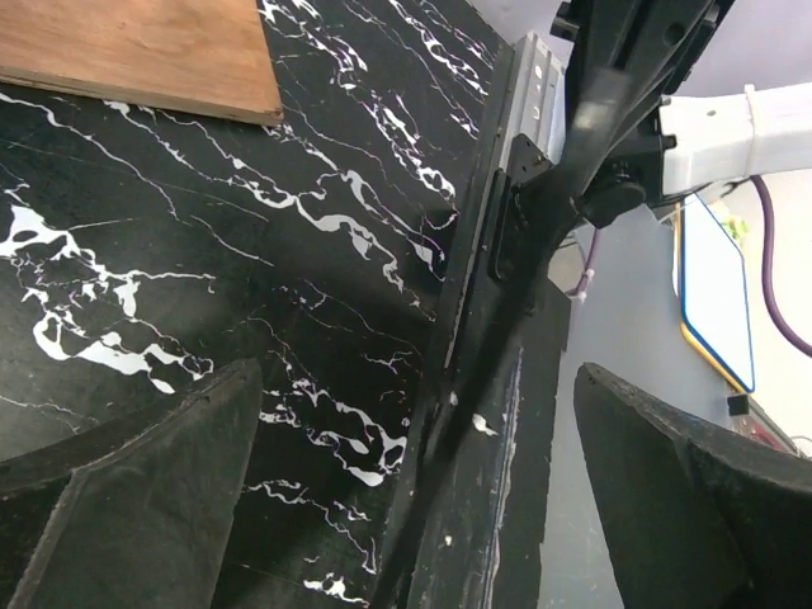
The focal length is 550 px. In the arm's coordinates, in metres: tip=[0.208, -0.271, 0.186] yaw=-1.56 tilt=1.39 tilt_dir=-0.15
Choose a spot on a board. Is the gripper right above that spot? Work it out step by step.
Board: at (165, 53)
Spot straight below the gripper: (176, 460)
Gap right in the image ≈ -0.058 m
Gap up in the image ≈ 0.219 m
Image right, in the arm's axes = (cos(yaw), sin(yaw)) = (cos(-1.56), sin(-1.56)) = (0.011, -1.000)
Image up, in the arm's axes = (-sin(yaw), cos(yaw)) = (1.000, 0.011)
Move = gap right · image right + gap up · image up = -0.058 · (0.011, -1.000) + 0.219 · (1.000, 0.011) = (0.218, 0.060) m
New position = tip + move = (0.208, -0.271) + (0.218, 0.060) = (0.426, -0.211) m
Length of the move = √(0.218² + 0.060²) = 0.226 m
Lined up (within 0.02 m)? 0.226 ≥ 0.02, so no
